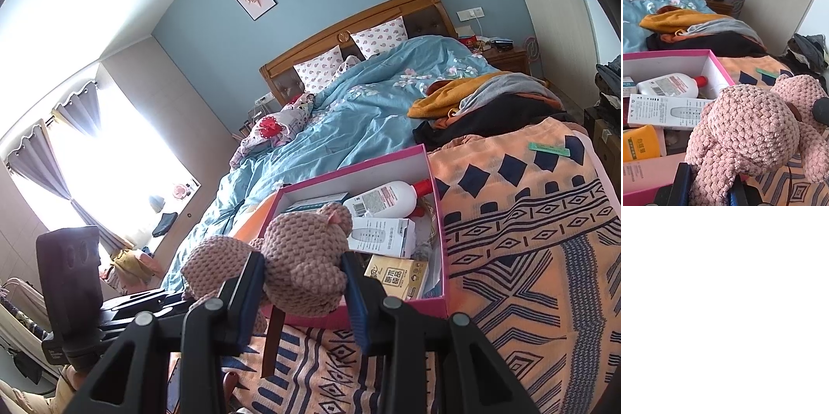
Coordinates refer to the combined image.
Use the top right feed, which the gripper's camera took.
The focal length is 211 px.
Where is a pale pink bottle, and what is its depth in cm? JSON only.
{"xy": [626, 179], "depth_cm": 23.6}
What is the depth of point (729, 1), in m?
2.078
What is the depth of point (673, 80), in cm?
38.0
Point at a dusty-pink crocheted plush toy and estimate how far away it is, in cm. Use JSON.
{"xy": [742, 135], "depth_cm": 9.9}
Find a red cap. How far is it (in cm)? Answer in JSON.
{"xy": [701, 81], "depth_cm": 42.4}
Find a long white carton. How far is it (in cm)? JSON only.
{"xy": [667, 111], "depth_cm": 30.3}
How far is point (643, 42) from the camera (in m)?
0.700
